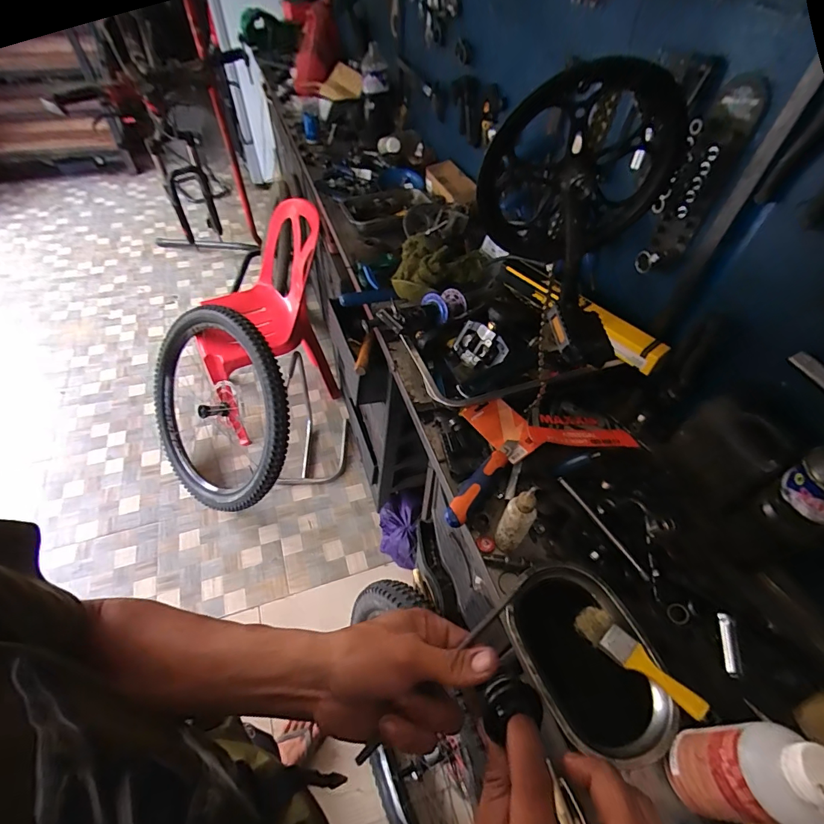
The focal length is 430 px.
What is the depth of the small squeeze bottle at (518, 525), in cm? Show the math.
Edge pixels: (533, 488), (500, 551)
True size across the view ≈ 9.7 cm
Size in the image = √((533 - 500)² + (551 - 488)²) = 71 px
Depth = focal length · true size / size in the image = 430 · 9.7 / 71 = 58.7 cm
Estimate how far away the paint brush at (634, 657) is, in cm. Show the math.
Edge pixels: (580, 611), (701, 722)
True size across the view ≈ 20.0 cm
Size in the image = √((701 - 580)² + (722 - 611)²) = 164 px
Depth = focal length · true size / size in the image = 430 · 20.0 / 164 = 52.4 cm
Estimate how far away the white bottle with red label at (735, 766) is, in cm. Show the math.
Edge pixels: (666, 772), (823, 772)
True size across the view ≈ 14.6 cm
Size in the image = 823 - 666 = 157 px
Depth = focal length · true size / size in the image = 430 · 14.6 / 157 = 40.0 cm
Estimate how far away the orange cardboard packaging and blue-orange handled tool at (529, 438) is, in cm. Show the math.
Edge pixels: (448, 522), (635, 439)
True size across the view ≈ 34.1 cm
Size in the image = √((635 - 448)² + (522 - 439)²) = 205 px
Depth = focal length · true size / size in the image = 430 · 34.1 / 205 = 71.5 cm
